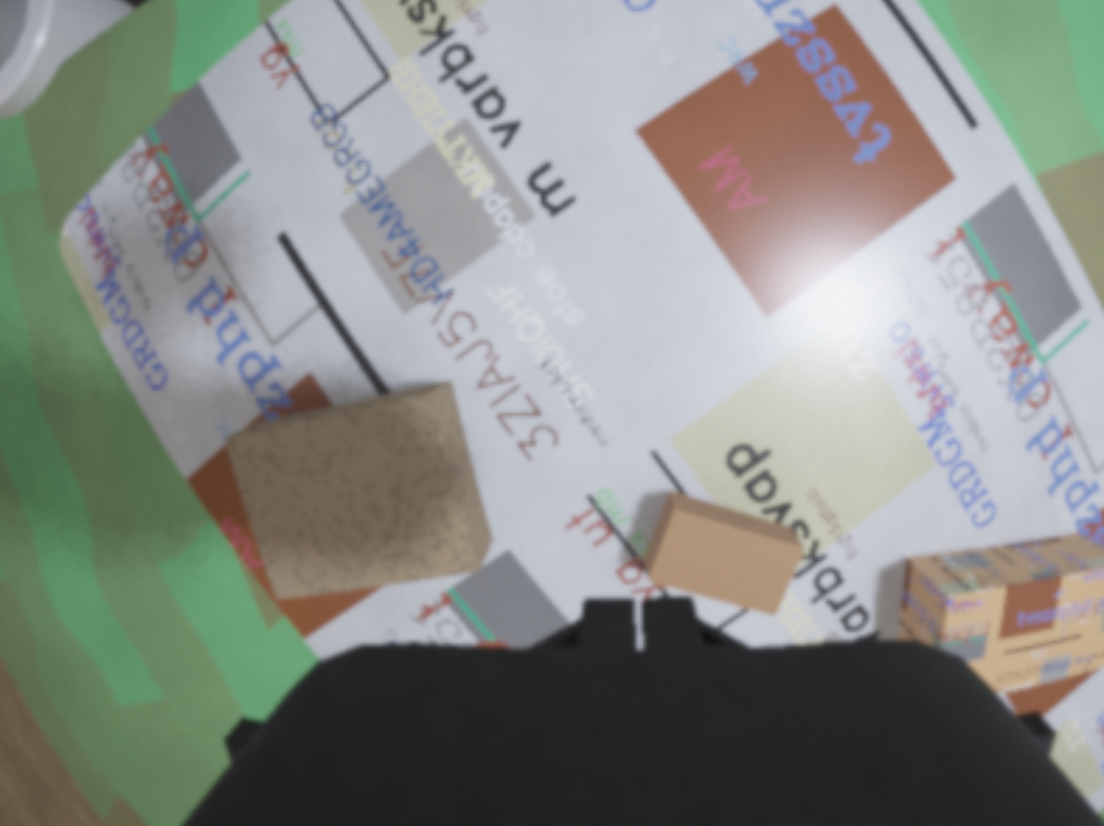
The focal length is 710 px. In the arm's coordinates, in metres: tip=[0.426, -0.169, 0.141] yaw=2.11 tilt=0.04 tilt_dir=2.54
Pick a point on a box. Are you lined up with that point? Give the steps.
Box: at (363, 493)
Spot straight below the gripper: (623, 427)
Error right in the image ≈ -0.096 m
Error up in the image ≈ -0.018 m
Image right, in the arm's axes = (cos(yaw), sin(yaw)) = (cos(2.11), sin(2.11)) = (-0.513, 0.858)
Image up, in the arm's axes = (-sin(yaw), cos(yaw)) = (-0.858, -0.513)
Move = error right × image right + error up × image up = -0.096 × (-0.513, 0.858) + (-0.018) × (-0.858, -0.513) = (0.065, -0.073) m
Goal = tip + move = (0.426, -0.169) + (0.065, -0.073) = (0.491, -0.242) m
Distance to move = √(0.065² + (-0.073)²) = 0.098 m
Lined up (within 0.02 m)? 0.098 ≥ 0.02, so no
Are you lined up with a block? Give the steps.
Block: at (723, 554)
Spot straight below the gripper: (623, 427)
Error right in the image ≈ 0.037 m
Error up in the image ≈ -0.044 m
Image right, in the arm's axes = (cos(yaw), sin(yaw)) = (cos(2.11), sin(2.11)) = (-0.513, 0.858)
Image up, in the arm's axes = (-sin(yaw), cos(yaw)) = (-0.858, -0.513)
Move = error right × image right + error up × image up = 0.037 × (-0.513, 0.858) + (-0.044) × (-0.858, -0.513) = (0.019, 0.054) m
Goal = tip + move = (0.426, -0.169) + (0.019, 0.054) = (0.445, -0.115) m
Distance to move = √(0.019² + 0.054²) = 0.057 m
Lined up (within 0.02 m)? 0.057 ≥ 0.02, so no
